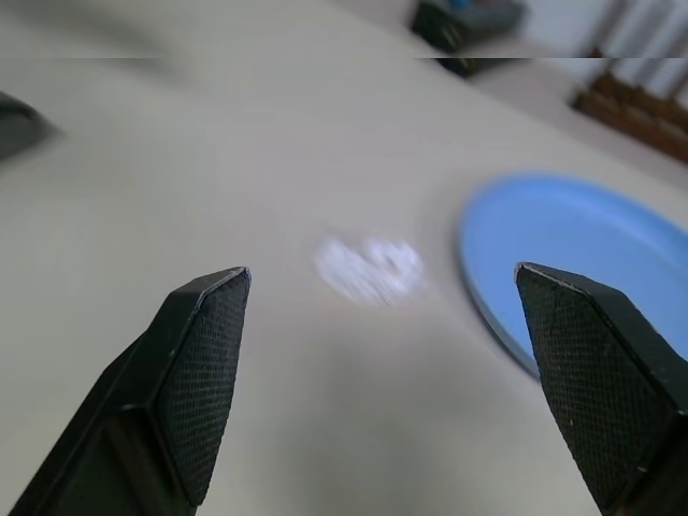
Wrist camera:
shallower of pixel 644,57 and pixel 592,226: pixel 592,226
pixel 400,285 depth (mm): 219
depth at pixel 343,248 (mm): 235
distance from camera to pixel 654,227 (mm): 307
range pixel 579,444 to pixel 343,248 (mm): 170
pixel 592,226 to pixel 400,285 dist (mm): 187
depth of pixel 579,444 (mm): 75
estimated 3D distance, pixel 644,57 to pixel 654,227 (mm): 342
